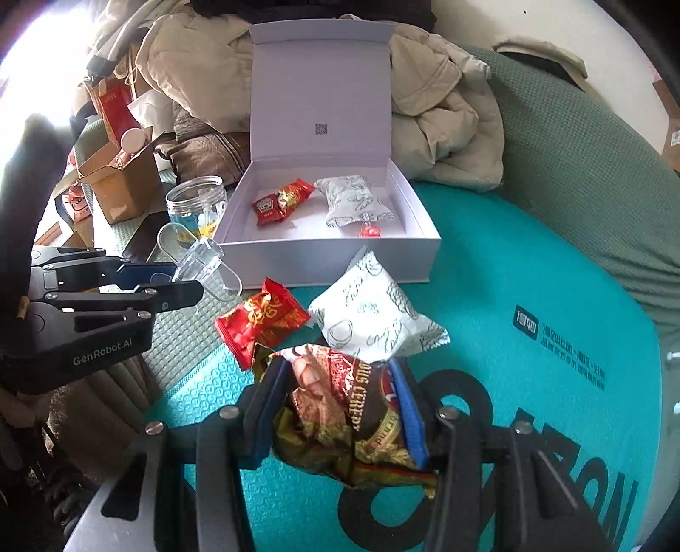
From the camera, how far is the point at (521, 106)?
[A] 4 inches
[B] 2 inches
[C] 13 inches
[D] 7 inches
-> C
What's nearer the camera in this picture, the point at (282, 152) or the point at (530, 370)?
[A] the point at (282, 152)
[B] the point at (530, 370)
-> B
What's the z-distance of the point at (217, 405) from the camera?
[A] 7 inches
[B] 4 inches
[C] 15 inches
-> A
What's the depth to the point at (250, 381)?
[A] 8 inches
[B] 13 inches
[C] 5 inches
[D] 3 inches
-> A
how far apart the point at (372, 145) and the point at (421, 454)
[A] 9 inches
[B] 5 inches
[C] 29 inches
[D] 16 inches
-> D
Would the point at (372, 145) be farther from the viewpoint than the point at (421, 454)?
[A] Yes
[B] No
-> A
